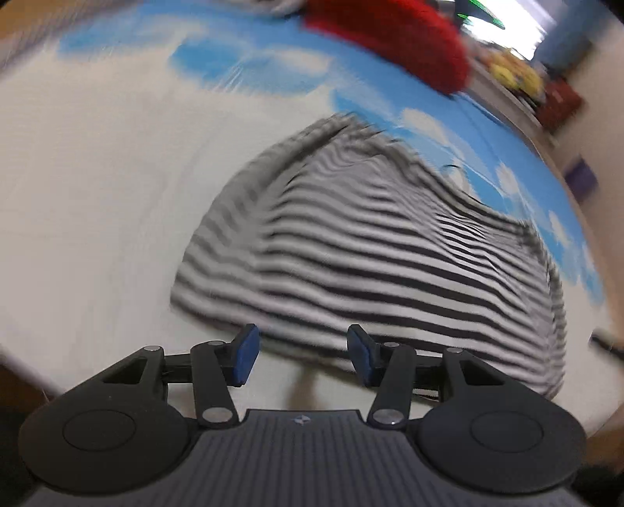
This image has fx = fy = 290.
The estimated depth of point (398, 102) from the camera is 22 in.
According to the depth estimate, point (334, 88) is 19 in from the camera.
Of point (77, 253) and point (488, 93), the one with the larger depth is point (488, 93).
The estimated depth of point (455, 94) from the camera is 34 in.
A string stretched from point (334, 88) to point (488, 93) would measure 49 in.
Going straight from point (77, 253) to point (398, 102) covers 26 in.
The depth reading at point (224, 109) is 13 in.
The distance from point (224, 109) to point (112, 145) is 6 in.
